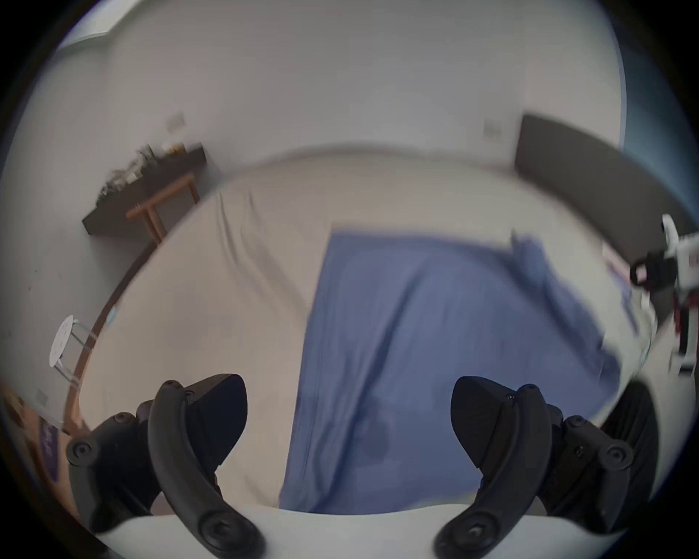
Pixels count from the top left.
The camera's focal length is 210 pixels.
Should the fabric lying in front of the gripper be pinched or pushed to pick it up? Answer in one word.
Pinched
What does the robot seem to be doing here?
It seems to be spreading out or folding a blue cloth on a pale covered surface.
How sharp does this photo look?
It looks soft and somewhat blurry.
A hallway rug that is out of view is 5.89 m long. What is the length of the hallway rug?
5.89 m
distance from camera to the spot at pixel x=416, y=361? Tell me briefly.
Its depth is about 26.2 cm.
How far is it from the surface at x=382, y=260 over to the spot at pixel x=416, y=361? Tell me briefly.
The distance is about 21.0 cm.
